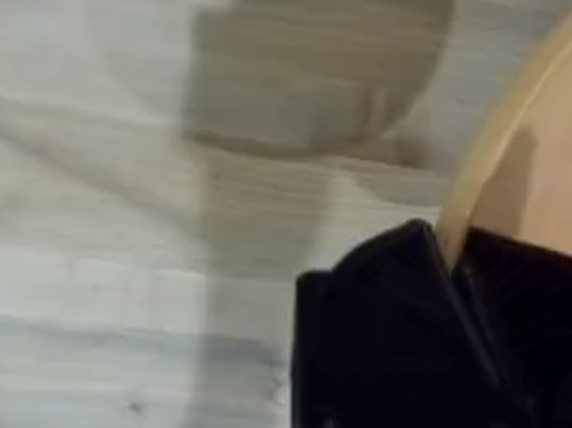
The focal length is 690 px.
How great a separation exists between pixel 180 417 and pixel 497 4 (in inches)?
13.38

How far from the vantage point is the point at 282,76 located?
0.398m

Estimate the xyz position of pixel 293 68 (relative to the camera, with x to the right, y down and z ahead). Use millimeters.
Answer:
(4, -84, 397)

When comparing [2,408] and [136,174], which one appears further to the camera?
[2,408]

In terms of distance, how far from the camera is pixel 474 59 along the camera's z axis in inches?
16.23

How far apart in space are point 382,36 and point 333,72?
0.035 metres

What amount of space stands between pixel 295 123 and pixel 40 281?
0.608ft

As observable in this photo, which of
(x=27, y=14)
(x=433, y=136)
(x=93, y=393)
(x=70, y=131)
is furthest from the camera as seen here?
(x=93, y=393)

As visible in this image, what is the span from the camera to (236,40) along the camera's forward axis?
38.5 centimetres

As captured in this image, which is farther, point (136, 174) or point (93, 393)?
point (93, 393)

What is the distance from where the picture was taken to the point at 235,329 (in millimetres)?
461

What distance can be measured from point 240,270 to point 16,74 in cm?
17.8

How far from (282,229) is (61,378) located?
17.7 cm

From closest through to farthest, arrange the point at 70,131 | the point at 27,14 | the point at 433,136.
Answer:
the point at 27,14, the point at 70,131, the point at 433,136

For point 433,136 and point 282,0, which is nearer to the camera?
point 282,0

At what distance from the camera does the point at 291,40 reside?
390 mm

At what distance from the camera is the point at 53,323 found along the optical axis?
43.7cm

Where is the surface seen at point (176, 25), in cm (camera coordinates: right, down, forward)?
(-6.0, -10.4, 37.7)

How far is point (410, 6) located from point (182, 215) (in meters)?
0.183

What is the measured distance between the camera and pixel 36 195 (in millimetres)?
403

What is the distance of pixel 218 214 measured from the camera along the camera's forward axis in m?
0.426

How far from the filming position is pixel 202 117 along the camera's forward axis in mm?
400

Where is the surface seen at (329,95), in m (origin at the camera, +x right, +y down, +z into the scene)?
(0.026, -0.071, 0.407)
